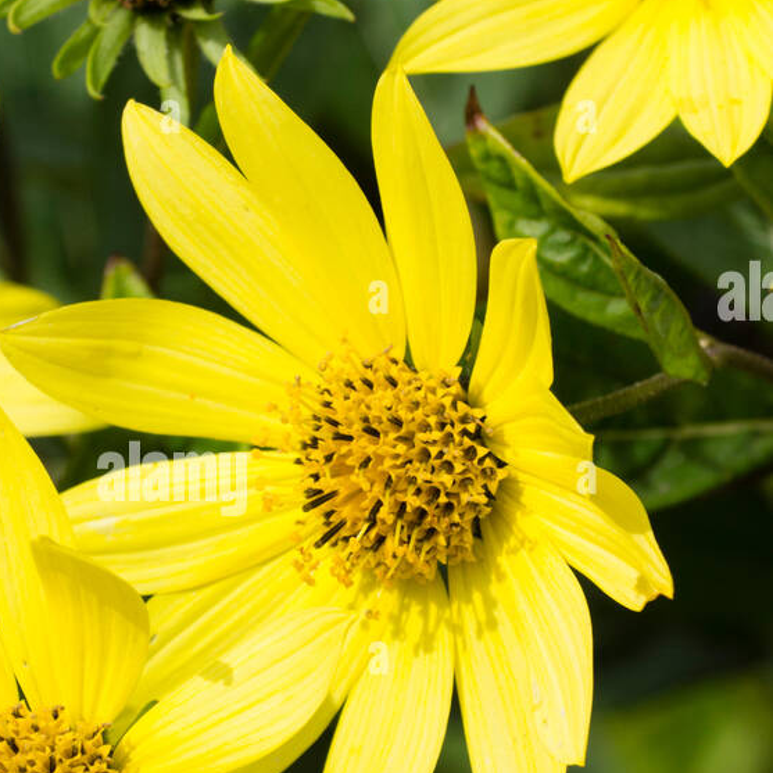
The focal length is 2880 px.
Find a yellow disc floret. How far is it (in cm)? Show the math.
Position in the image: (390, 468)
Edges: (353, 351), (425, 582)
Size in the image = sqrt((425 - 353)**2 + (582 - 351)**2) = 242 px
Physical size ~ 1.8 cm
Distance from the camera = focal length * physical size / size in the image = 2880 * 1.8 / 242 = 21.4 cm
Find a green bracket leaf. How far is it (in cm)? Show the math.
Position in the image: (583, 256)
Edges: (469, 110), (707, 380)
Size in the image = sqrt((707 - 469)**2 + (380 - 110)**2) = 360 px
Physical size ~ 2.7 cm
Distance from the camera = focal length * physical size / size in the image = 2880 * 2.7 / 360 = 21.6 cm
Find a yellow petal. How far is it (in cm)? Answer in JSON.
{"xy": [515, 697], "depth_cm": 21.3}
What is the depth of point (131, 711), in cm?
21.3
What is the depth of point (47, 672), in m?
0.215
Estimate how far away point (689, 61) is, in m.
0.222
